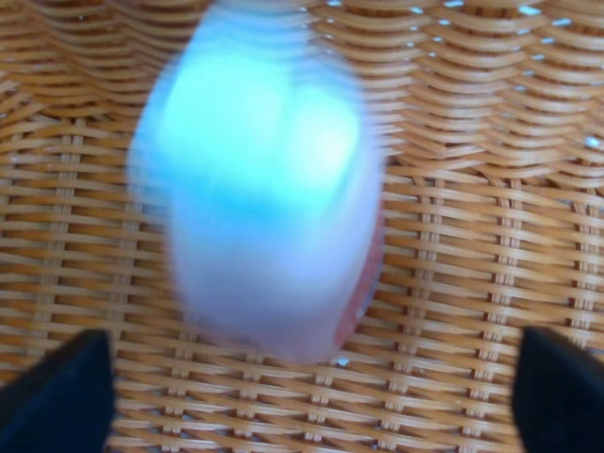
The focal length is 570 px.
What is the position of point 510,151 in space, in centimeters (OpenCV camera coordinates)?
(5.9, -2.2, 16.2)

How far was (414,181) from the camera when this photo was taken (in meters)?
0.174

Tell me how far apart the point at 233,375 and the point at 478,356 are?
7.4 centimetres

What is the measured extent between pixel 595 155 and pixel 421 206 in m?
0.049

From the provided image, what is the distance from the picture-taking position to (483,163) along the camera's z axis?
0.169 metres

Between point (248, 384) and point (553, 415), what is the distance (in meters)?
0.092

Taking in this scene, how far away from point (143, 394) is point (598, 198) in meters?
0.149

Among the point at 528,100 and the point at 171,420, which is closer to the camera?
the point at 528,100

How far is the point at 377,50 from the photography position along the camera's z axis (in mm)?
132

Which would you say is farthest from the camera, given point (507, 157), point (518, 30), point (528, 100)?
point (507, 157)

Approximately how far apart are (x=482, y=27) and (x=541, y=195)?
6.8cm

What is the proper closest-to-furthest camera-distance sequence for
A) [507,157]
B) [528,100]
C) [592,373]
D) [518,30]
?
[592,373]
[518,30]
[528,100]
[507,157]

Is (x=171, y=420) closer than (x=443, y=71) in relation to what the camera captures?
No

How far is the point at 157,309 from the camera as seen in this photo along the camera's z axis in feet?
0.584

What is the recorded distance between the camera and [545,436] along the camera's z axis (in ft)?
0.371

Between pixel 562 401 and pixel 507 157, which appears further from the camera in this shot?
pixel 507 157

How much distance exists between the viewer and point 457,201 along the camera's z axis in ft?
0.568

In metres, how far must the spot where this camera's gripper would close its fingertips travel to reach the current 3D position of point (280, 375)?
0.057

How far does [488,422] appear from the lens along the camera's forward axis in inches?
6.64

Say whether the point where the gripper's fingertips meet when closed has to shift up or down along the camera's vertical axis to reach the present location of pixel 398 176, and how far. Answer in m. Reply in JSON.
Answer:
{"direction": "up", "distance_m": 0.047}

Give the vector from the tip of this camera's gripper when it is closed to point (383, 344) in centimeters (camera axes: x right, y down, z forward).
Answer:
(2.1, 0.4, 5.3)

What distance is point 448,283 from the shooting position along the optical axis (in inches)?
6.78

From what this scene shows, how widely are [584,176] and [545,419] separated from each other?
0.272ft

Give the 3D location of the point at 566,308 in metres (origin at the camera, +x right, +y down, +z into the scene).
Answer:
(0.079, 0.023, 0.169)

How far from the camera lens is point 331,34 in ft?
0.424

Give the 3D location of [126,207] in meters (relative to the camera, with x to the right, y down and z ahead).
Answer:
(-0.055, -0.007, 0.182)

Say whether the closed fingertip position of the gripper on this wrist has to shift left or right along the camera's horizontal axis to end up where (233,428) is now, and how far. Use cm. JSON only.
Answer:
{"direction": "left", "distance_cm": 2.5}
